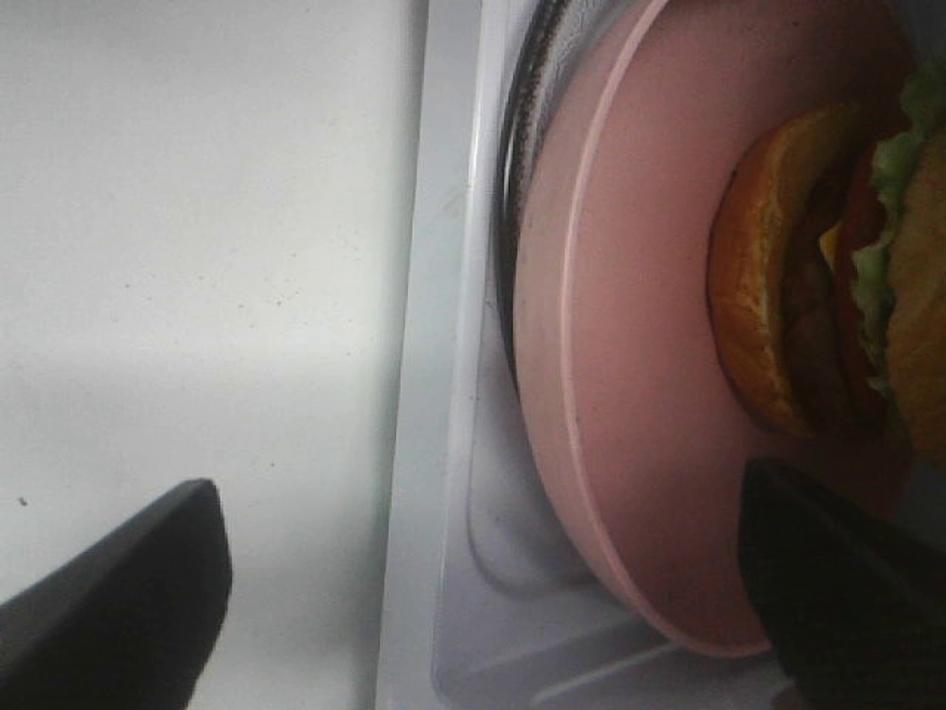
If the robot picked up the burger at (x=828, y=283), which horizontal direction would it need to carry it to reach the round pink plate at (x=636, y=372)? left
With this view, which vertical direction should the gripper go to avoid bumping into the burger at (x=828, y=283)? down
